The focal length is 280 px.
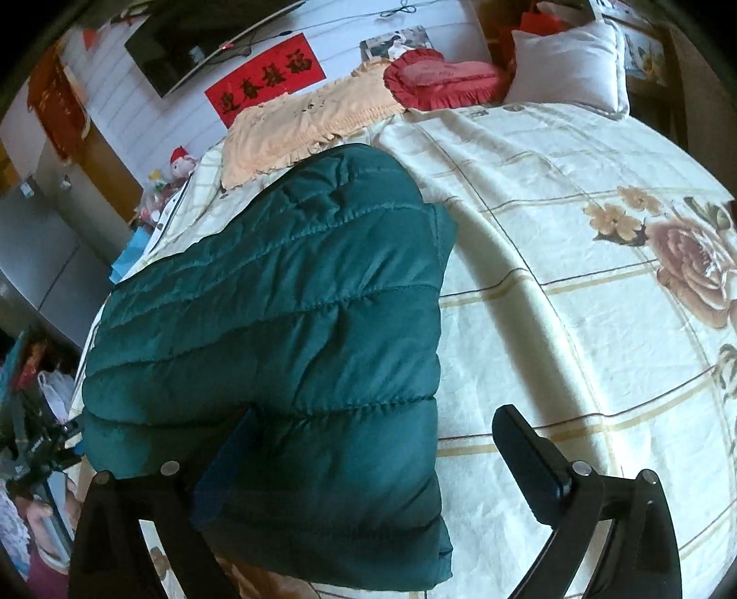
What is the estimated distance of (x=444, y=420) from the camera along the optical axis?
0.464 ft

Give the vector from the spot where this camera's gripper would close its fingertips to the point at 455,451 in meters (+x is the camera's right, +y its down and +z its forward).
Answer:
(0.041, 0.027, 0.000)

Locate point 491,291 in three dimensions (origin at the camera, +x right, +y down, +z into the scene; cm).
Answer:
(7.8, -2.3, 17.3)

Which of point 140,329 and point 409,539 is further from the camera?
point 140,329

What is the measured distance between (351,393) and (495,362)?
0.092 metres

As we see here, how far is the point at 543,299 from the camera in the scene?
14.4 cm

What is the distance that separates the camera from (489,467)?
0.119 metres

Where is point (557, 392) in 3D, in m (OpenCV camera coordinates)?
(0.094, 0.033, 0.119)

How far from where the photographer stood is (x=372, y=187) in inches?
5.76

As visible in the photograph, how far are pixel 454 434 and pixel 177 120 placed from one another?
150.9 centimetres

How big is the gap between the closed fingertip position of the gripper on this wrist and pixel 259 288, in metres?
0.079

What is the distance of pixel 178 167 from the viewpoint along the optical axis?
91.0cm

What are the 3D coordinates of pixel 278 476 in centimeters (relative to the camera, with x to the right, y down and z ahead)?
(-3.4, 5.5, 9.1)

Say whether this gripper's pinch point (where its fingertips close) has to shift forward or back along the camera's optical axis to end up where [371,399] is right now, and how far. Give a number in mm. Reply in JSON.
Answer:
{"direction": "back", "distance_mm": 33}

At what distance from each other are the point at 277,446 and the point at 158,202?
1.317 meters

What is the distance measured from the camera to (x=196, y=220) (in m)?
0.763

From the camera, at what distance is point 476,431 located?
0.132 meters

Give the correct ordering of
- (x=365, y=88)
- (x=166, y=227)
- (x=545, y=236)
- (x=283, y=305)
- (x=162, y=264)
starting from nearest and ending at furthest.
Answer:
(x=283, y=305)
(x=545, y=236)
(x=162, y=264)
(x=365, y=88)
(x=166, y=227)

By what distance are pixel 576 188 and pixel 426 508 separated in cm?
29.0

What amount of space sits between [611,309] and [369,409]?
163 millimetres

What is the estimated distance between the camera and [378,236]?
4.95 inches

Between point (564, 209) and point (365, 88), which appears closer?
point (564, 209)

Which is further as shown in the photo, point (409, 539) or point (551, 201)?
point (551, 201)

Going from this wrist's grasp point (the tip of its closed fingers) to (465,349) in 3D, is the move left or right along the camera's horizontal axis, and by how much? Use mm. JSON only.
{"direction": "right", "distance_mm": 54}

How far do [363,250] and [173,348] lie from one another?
0.123 meters

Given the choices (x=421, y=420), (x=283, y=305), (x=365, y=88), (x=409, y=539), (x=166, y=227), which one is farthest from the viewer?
(x=166, y=227)

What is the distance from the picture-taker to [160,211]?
2.951 ft
